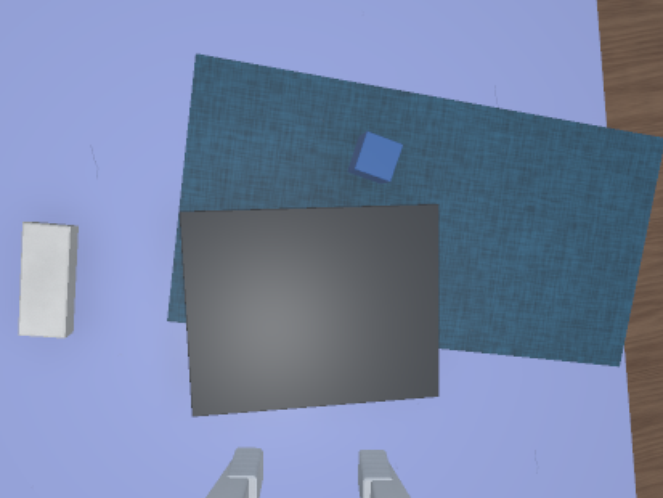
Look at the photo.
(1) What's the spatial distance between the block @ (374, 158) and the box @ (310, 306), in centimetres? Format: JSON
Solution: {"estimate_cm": 12.5}
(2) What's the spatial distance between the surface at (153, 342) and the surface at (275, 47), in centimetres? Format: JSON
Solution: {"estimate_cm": 25.9}
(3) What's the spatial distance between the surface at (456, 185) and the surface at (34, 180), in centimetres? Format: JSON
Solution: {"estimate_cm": 34.2}
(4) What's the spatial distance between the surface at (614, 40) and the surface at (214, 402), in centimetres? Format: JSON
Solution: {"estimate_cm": 120.5}
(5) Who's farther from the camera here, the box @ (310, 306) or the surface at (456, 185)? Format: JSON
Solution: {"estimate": "surface at (456, 185)"}
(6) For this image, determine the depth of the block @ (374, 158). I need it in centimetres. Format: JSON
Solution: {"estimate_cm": 38.6}
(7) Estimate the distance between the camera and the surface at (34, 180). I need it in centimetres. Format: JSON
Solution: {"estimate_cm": 37.5}
